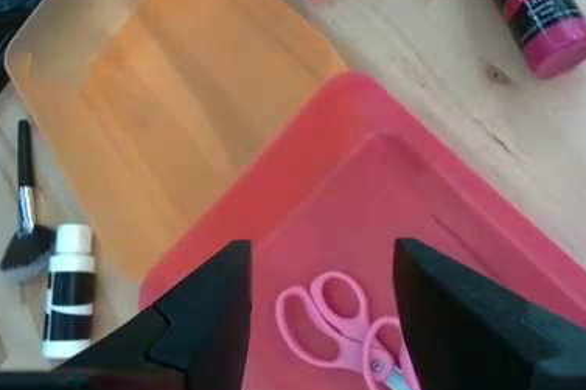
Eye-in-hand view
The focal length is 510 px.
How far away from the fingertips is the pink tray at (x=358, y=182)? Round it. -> 21cm
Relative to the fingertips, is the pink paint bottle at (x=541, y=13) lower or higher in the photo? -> Higher
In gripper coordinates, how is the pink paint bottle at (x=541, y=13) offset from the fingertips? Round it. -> Right by 12cm, up by 5cm, forward by 18cm
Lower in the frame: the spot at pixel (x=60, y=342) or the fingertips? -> The spot at pixel (x=60, y=342)
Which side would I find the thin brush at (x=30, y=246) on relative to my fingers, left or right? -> Left
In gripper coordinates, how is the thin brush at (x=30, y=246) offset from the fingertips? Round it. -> Left by 23cm, down by 15cm, forward by 29cm
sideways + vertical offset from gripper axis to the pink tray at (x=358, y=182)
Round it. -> Right by 3cm, down by 6cm
